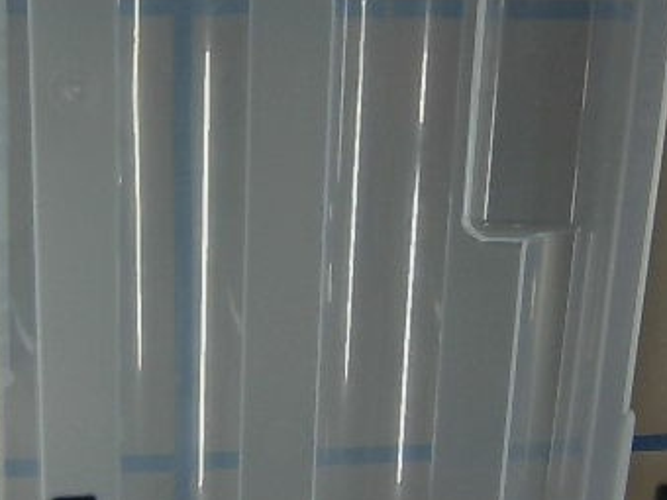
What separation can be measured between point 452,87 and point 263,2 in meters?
0.104

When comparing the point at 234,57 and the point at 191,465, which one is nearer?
the point at 234,57

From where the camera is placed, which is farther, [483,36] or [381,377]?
[381,377]

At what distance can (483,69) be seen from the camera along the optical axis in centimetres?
45.9

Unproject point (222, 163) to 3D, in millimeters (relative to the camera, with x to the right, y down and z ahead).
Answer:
(-55, -43, 451)

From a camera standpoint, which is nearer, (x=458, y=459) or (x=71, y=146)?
(x=71, y=146)

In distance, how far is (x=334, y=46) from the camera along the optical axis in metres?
0.443

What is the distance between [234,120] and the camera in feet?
1.464

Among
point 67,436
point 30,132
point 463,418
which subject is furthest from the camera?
point 463,418

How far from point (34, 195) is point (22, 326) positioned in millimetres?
69

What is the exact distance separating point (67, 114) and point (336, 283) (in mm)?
160

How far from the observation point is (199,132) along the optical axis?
0.445 metres

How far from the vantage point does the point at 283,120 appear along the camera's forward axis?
0.450 metres

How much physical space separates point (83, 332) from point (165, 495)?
0.336 ft

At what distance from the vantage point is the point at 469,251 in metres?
0.485

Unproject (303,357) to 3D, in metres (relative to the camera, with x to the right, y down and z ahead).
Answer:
(-0.016, 0.057, 0.488)

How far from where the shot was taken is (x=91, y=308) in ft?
1.519

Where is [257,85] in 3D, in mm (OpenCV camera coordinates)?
(-37, -81, 443)

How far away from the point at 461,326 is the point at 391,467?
8.9cm

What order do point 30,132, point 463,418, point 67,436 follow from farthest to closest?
point 463,418 > point 67,436 > point 30,132

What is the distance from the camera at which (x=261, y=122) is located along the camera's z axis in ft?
1.472

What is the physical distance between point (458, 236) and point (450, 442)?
0.387ft

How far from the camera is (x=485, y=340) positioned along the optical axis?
50.1 centimetres
